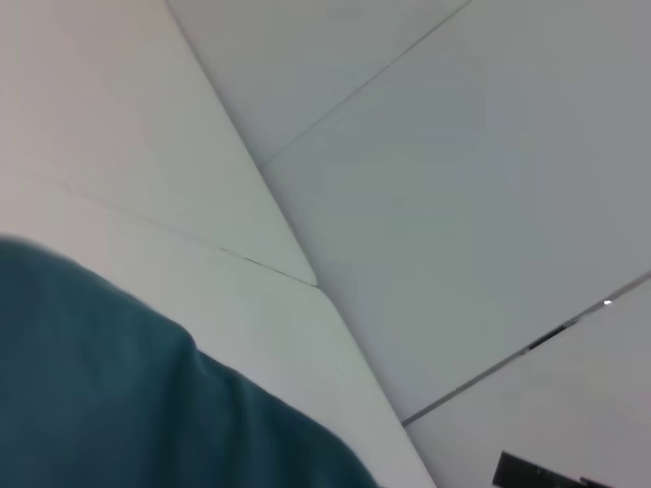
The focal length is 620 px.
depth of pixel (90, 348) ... 288 mm
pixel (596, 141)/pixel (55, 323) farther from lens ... pixel (596, 141)
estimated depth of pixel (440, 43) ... 722 mm
